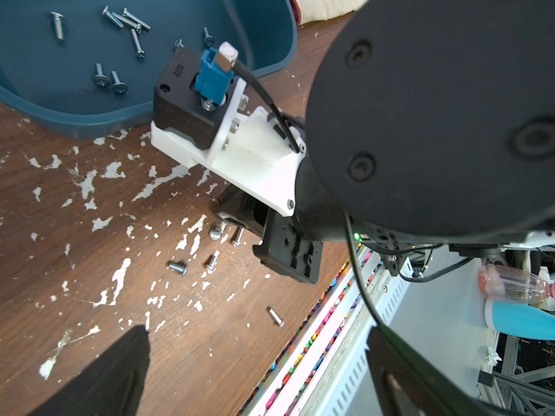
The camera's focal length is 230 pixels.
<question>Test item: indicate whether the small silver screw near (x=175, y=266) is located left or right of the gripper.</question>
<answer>Left.</answer>
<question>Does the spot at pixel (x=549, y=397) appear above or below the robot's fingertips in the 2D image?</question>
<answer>Below.</answer>
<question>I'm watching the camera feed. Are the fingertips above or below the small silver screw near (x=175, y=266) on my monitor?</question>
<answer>Below.</answer>
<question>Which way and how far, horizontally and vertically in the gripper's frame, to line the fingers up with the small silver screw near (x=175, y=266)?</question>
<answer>Left by 7.1 centimetres / down by 5.0 centimetres.</answer>
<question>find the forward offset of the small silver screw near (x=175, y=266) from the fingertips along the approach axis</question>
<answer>9.9 centimetres.</answer>
